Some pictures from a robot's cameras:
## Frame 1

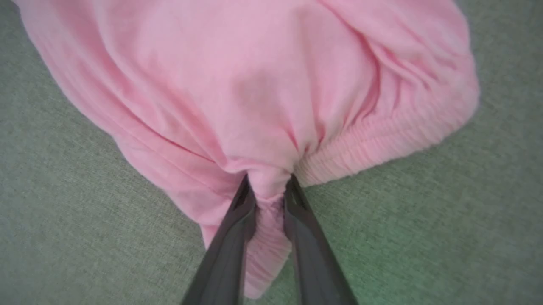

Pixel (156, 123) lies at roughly 3.7 in from the camera.
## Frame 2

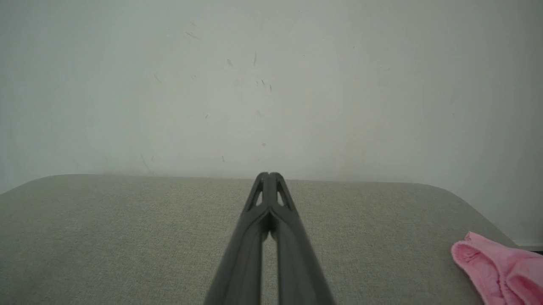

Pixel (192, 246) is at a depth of 11.3 in.
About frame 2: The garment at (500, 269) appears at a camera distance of 8.7 in.
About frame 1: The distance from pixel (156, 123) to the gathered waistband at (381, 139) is 3.8 in.
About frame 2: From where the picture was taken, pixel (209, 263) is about 10.3 in away.
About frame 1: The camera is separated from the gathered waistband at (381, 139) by 3.3 in.
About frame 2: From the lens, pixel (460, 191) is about 21.9 in away.
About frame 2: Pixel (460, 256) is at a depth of 10.0 in.
